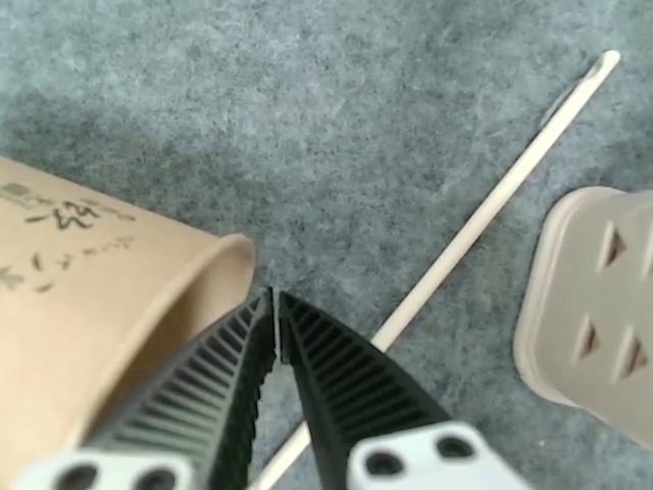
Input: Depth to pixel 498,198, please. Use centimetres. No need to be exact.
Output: 16 centimetres
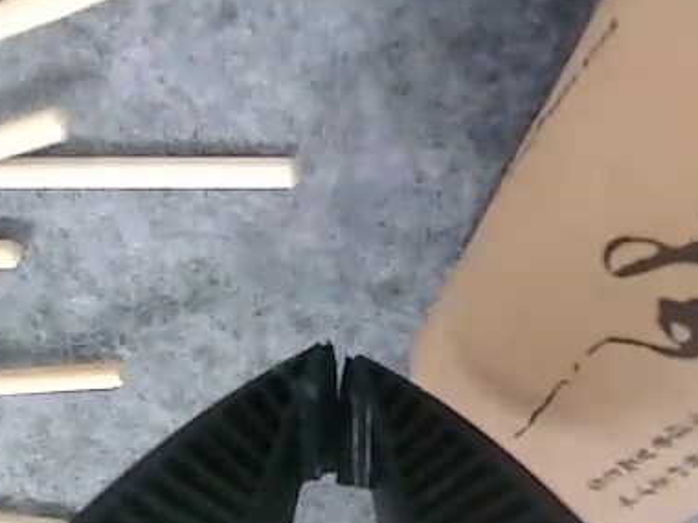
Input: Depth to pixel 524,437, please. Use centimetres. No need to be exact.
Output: 12 centimetres
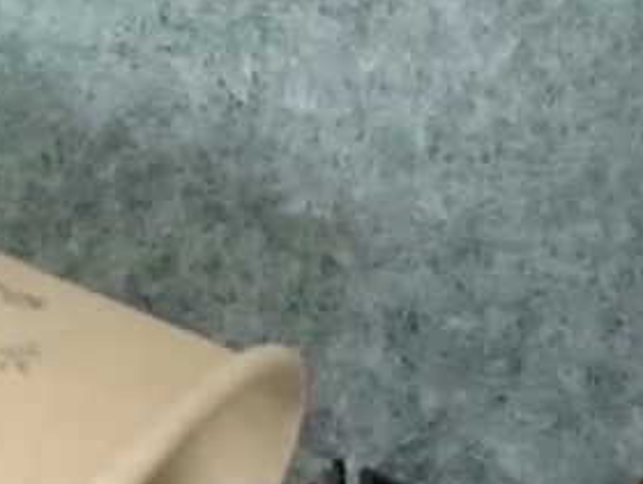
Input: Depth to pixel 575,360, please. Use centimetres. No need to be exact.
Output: 15 centimetres
